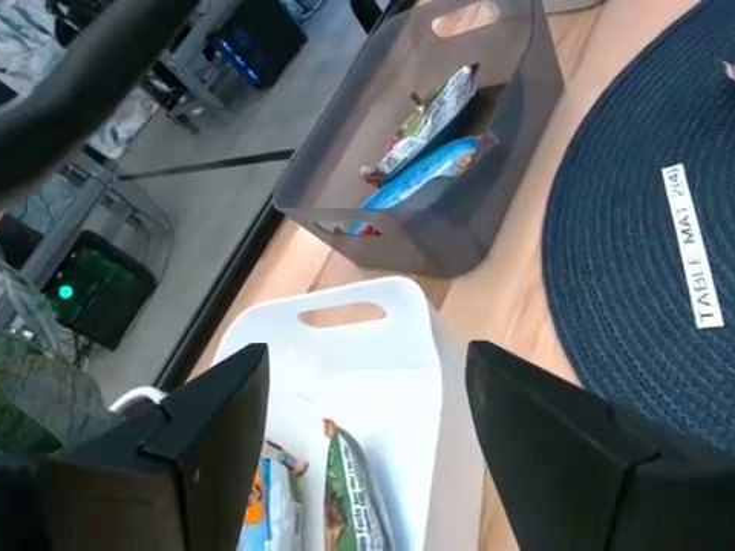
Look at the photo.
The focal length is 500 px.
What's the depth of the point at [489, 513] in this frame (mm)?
234 mm

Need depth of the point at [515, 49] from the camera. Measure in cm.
36.4 cm

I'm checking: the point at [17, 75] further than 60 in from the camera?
yes

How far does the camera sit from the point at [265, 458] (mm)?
283 mm

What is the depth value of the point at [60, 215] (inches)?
114.2 in

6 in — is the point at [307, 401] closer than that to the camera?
no

